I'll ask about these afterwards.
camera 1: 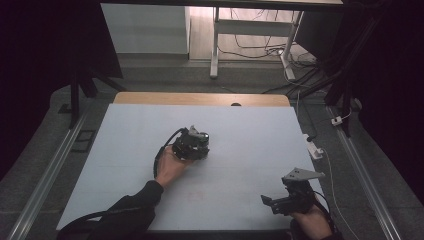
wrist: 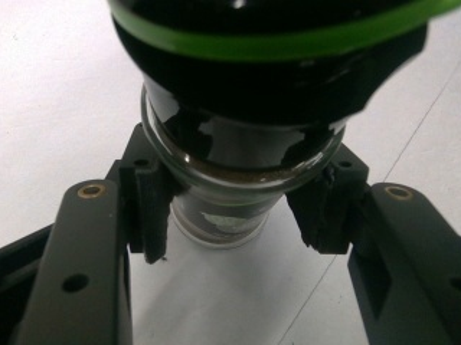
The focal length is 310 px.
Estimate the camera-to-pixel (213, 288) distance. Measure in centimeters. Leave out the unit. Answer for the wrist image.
12.3
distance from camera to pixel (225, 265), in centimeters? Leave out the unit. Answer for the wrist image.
12.7
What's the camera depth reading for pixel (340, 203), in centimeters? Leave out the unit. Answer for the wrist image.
6.5
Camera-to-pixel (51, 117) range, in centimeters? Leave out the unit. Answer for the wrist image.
14.4
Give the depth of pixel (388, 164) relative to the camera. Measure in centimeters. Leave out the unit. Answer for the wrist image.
15.1
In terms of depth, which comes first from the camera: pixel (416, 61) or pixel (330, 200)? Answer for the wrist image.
pixel (330, 200)
